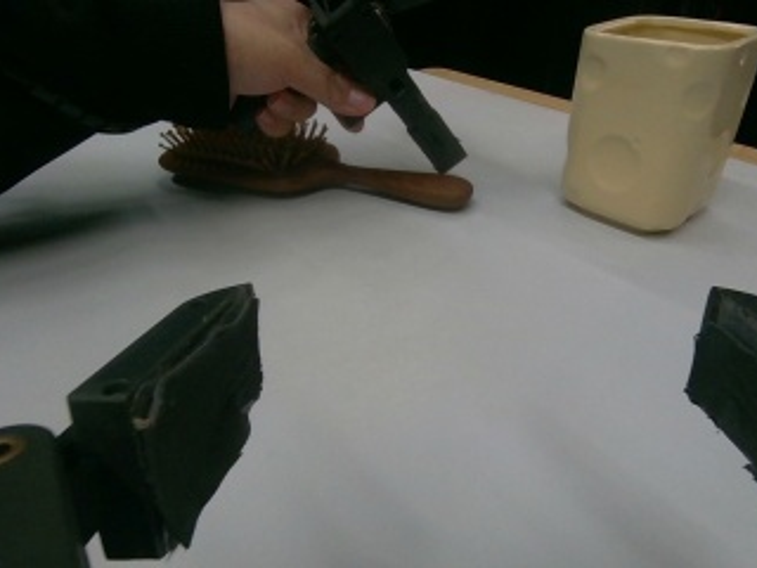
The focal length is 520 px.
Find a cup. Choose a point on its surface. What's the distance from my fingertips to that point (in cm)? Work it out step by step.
Where the fingertips would meet: pixel (463, 313), depth ≈ 11.2 cm
Cup: pixel (665, 67), depth ≈ 26.1 cm
Forward = object depth - fingertip depth = 26.1 - 11.2 = 14.9 cm
Right of the fingertips ≈ 11.5 cm
Down from the fingertips ≈ -11.7 cm
Total distance = √(forward² + right² + down²) = √(14.9² + 11.5² + (-11.7)²) = 22.2 cm
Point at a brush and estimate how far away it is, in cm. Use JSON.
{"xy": [285, 166], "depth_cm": 36.2}
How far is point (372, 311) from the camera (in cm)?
26.1
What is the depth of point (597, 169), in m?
0.31
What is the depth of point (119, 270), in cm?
29.5
